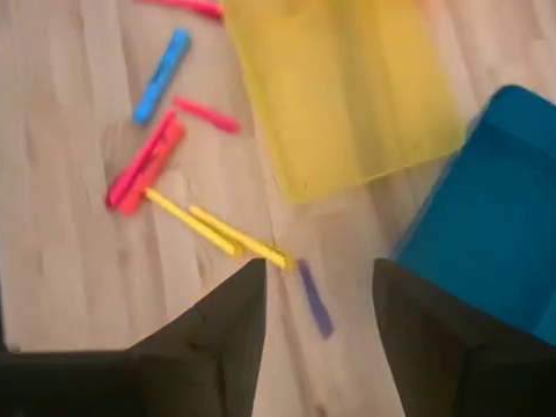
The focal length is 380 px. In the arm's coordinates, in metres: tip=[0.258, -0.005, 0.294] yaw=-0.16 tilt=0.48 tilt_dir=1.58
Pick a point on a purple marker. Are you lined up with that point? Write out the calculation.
Purple marker: at (314, 298)
Spot straight below the gripper: (321, 258)
Offset right in the image ~ -0.008 m
Offset up in the image ~ -0.045 m
Image right, in the arm's axes = (cos(yaw), sin(yaw)) = (cos(-0.16), sin(-0.16)) = (0.987, -0.159)
Image up, in the arm's axes = (-sin(yaw), cos(yaw)) = (0.159, 0.987)
Move = offset right * image right + offset up * image up = -0.008 * (0.987, -0.159) + (-0.045) * (0.159, 0.987) = (-0.015, -0.043) m
Target = tip + move = (0.258, -0.005) + (-0.015, -0.043) = (0.243, -0.048) m
Length of the move = sqrt((-0.015)**2 + (-0.043)**2) = 0.046 m
Lined up (within 0.02 m)? 0.046 >= 0.02, so no
